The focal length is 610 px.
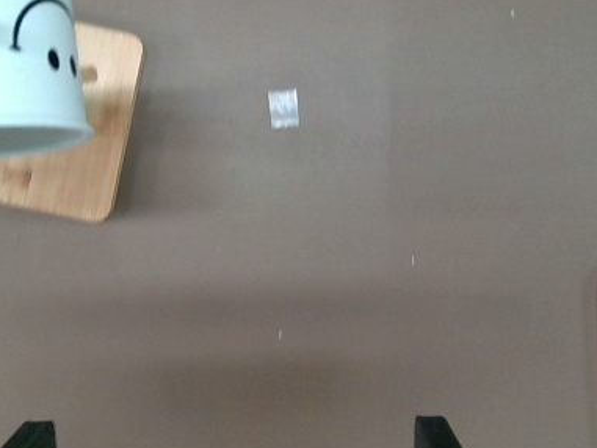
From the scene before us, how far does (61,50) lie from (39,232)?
29.2 cm

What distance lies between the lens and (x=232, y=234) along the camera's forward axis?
1.724 feet

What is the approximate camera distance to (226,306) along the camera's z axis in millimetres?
529

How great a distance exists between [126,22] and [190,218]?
176 millimetres

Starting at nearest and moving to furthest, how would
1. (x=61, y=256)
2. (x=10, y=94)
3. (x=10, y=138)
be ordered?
1. (x=10, y=94)
2. (x=10, y=138)
3. (x=61, y=256)

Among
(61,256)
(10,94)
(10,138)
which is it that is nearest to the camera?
(10,94)

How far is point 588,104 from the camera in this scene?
21.28 inches

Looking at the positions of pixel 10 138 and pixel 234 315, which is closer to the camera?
pixel 10 138

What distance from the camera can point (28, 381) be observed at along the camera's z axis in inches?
20.49

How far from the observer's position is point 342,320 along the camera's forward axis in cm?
53.7

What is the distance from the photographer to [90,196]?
0.505 m

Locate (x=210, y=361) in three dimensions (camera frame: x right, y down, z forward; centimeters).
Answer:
(-7.7, 11.9, 53.1)

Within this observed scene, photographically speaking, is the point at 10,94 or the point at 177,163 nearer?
the point at 10,94

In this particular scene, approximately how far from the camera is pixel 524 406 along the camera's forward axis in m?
0.554

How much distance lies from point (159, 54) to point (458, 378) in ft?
1.267

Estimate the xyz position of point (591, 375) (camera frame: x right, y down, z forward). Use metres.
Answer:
(0.263, 0.136, 0.557)

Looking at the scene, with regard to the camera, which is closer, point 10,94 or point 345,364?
point 10,94

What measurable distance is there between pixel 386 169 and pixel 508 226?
120mm

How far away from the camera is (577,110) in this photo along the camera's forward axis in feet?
1.772

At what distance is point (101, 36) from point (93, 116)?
0.067m

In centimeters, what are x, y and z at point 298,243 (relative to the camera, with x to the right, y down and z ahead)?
(0.0, 1.7, 53.0)

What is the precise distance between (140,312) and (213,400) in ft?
0.329

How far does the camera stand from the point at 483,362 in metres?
0.549
